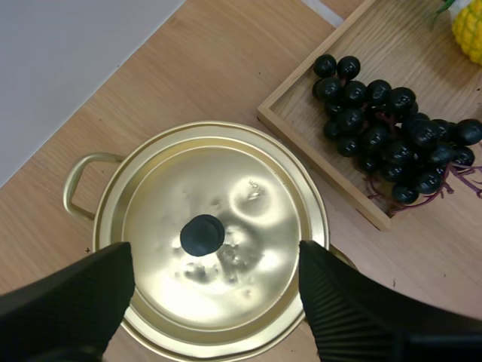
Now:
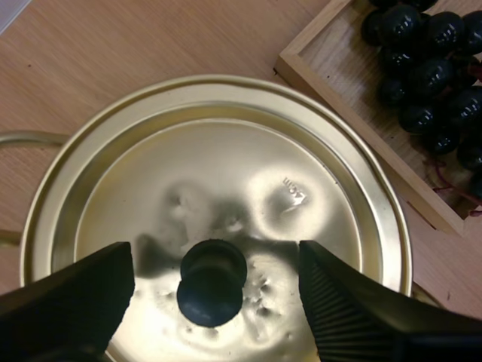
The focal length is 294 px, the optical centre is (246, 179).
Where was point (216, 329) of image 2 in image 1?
[206, 275]
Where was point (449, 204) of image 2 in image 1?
[382, 207]
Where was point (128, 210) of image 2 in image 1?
[156, 200]
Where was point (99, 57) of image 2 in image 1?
[143, 113]
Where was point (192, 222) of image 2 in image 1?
[193, 206]
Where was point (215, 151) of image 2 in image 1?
[208, 165]
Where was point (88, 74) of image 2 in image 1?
[135, 123]
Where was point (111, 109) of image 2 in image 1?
[151, 141]
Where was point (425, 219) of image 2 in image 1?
[370, 222]
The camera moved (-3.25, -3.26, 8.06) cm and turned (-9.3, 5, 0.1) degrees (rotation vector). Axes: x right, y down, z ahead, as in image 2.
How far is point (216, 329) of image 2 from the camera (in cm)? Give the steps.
Match in image 1: (206, 275)
Lens distortion: small
With the camera's turn undone = (206, 275) rotated by (9.3, -5, -0.1) degrees = (182, 226)
Shift in y = 226 - 329 = -103 px
Pixels from centre = 226 - 179 = 47 px
Depth = (focal length * move down - pixels from centre * move ahead) / shift = (294 * (-3.26) - 47 * 8.06) / (-103) = (-958.44 - 378.82) / (-103) = -1337.26 / (-103) = 13.0 cm
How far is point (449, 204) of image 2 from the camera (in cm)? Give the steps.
Match in image 1: (382, 207)
Lens distortion: small
With the camera's turn undone = (382, 207) rotated by (9.3, -5, -0.1) degrees = (352, 159)
Shift in x = 352 - 449 = -97 px
Pixels from centre = 352 - 246 = 106 px
Depth = (focal length * move right - pixels from centre * move ahead) / shift = (294 * (-3.25) - 106 * 8.06) / (-97) = (-955.5 - 854.36) / (-97) = -1809.86 / (-97) = 18.7 cm
